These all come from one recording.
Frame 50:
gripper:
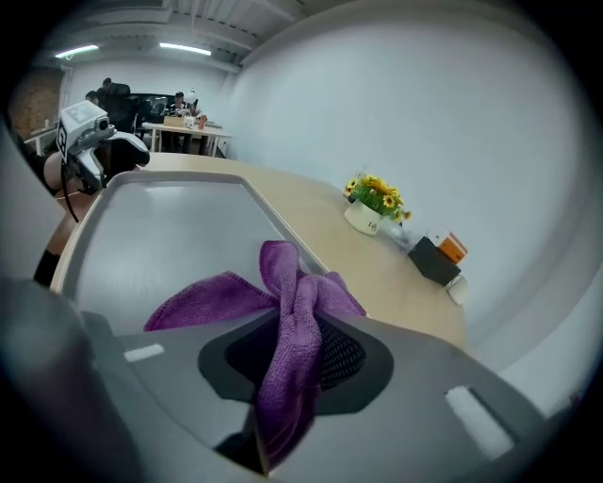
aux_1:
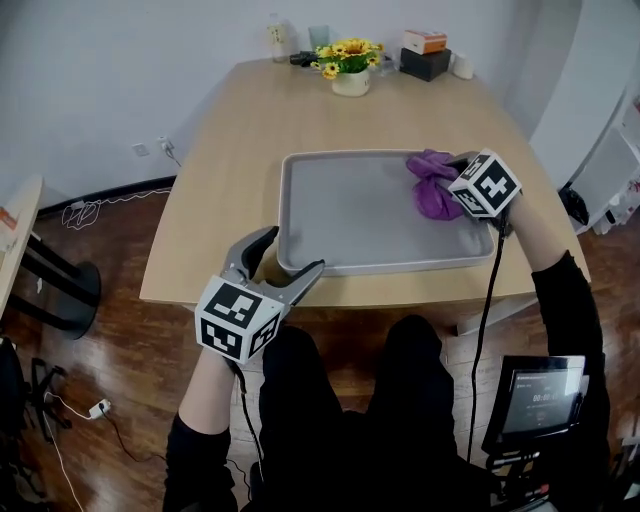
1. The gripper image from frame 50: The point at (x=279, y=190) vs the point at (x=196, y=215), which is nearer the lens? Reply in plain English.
Of the point at (x=279, y=190) and the point at (x=196, y=215), the one in front from the camera's view is the point at (x=196, y=215).
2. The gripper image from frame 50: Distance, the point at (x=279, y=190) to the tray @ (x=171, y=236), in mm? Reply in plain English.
A string stretched from the point at (x=279, y=190) to the tray @ (x=171, y=236) would measure 328 mm.
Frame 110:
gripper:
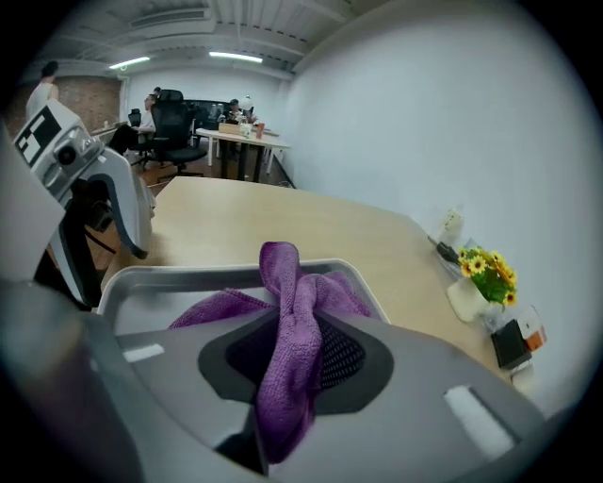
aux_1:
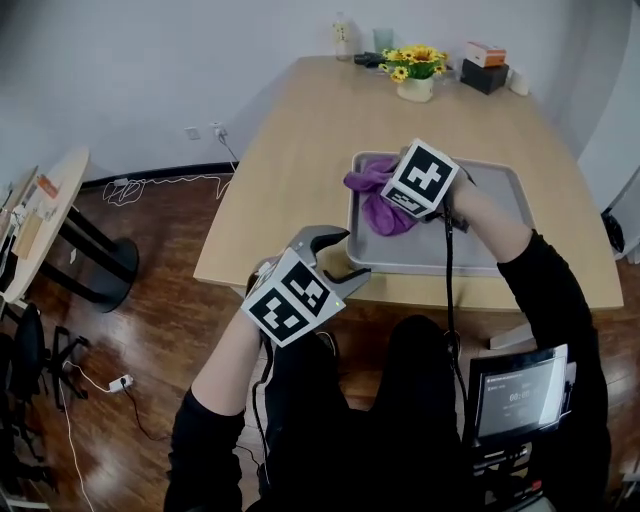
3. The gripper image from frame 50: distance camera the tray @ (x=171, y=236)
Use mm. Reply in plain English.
Along the camera's viewing axis, the tray @ (x=171, y=236) is 129 mm out.
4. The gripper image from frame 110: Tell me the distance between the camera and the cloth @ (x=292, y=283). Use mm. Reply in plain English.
The estimated depth of the cloth @ (x=292, y=283) from the camera is 108 mm.
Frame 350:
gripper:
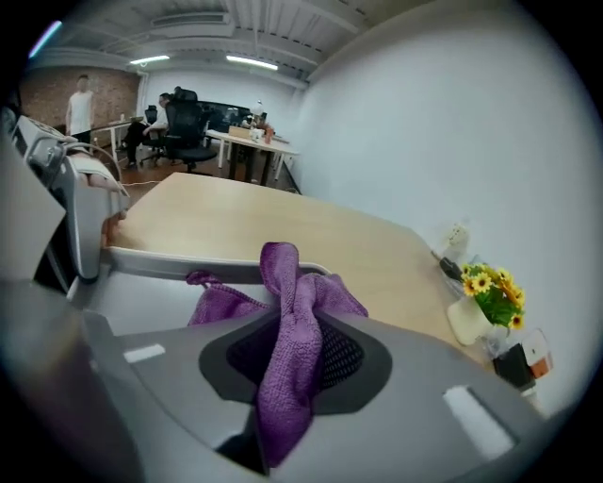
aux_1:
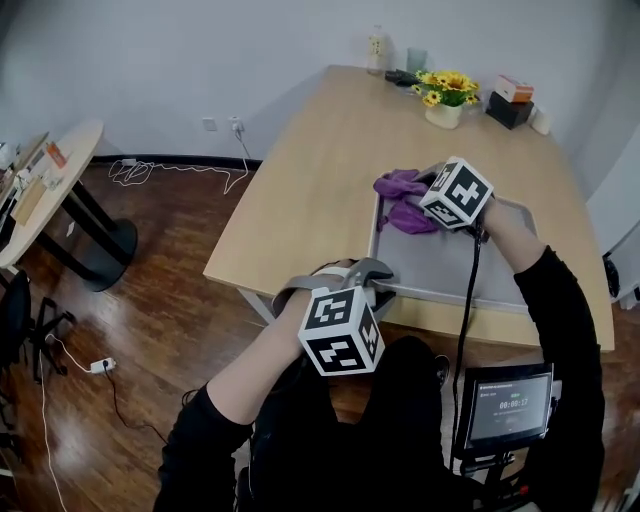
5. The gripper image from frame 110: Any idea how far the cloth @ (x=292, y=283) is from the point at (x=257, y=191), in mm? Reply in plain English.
The cloth @ (x=292, y=283) and the point at (x=257, y=191) are 263 mm apart.
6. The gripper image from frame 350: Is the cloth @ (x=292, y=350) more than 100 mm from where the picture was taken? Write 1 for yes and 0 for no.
0
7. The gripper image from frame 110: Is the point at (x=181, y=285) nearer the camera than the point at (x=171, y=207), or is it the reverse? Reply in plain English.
Looking at the point at (x=181, y=285) and the point at (x=171, y=207), the camera sits closer to the point at (x=181, y=285).
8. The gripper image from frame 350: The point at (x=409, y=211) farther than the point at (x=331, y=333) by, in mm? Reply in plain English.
Compared with the point at (x=331, y=333), the point at (x=409, y=211) is farther from the lens by 598 mm.
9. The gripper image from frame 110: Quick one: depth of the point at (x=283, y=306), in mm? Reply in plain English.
The depth of the point at (x=283, y=306) is 96 mm.
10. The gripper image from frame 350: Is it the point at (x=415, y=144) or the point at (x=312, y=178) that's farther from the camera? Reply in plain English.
Of the point at (x=415, y=144) and the point at (x=312, y=178), the more distant from the viewpoint is the point at (x=312, y=178).
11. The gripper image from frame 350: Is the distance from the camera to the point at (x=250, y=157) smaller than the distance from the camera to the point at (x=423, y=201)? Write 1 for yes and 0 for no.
0
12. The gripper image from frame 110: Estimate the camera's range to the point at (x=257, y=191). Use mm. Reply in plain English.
The depth of the point at (x=257, y=191) is 309 mm.
